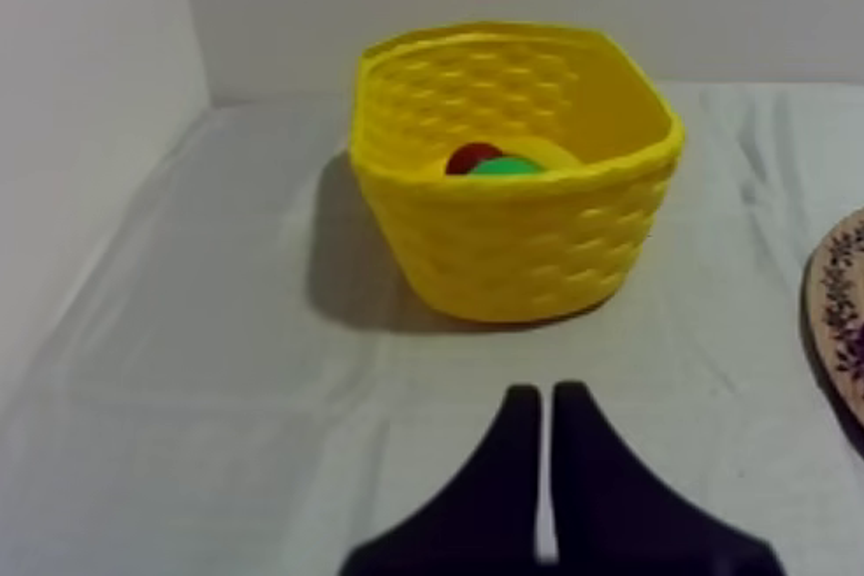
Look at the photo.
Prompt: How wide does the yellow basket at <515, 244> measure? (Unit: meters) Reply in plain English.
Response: Looks like 0.171m.

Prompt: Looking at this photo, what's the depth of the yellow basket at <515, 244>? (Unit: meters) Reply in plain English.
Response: The camera is 0.356m from the yellow basket at <515, 244>.

